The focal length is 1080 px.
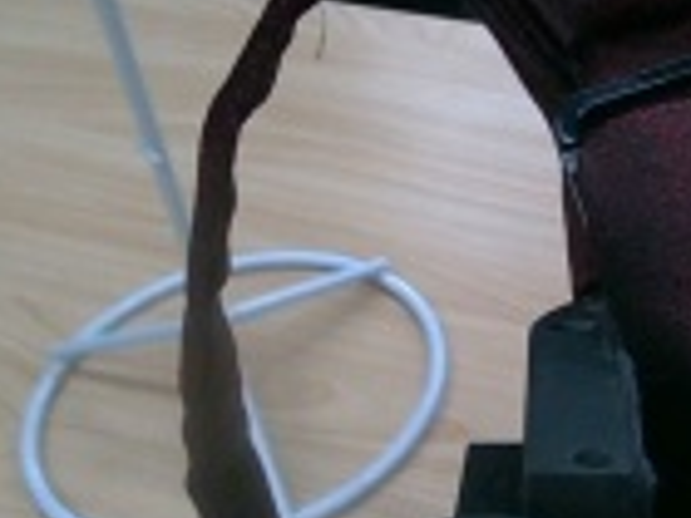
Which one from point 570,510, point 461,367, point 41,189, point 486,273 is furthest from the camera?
point 41,189

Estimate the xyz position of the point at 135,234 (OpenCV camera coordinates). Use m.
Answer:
(-0.078, -0.009, 0.449)

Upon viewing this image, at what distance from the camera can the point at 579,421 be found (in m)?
0.080

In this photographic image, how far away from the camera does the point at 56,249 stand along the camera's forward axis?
0.451 meters

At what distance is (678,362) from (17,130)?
1.584 ft

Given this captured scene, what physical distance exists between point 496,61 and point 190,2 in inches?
7.43

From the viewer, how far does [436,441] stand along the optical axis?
1.088 ft

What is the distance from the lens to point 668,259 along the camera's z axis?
0.285 feet

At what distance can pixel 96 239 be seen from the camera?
0.452 meters

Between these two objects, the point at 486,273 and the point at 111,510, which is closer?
the point at 111,510

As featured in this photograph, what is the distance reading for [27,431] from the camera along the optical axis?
367 mm

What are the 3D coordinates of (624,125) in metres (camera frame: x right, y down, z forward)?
(0.024, -0.011, 0.090)

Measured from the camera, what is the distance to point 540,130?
45.3 centimetres

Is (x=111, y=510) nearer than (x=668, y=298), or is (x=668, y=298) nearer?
(x=668, y=298)

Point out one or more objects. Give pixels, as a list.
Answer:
- dark red bow tie [673, 41]

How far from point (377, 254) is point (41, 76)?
242mm

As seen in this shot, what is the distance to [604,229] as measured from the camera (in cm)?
9.0

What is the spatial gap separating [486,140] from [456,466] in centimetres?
17.6
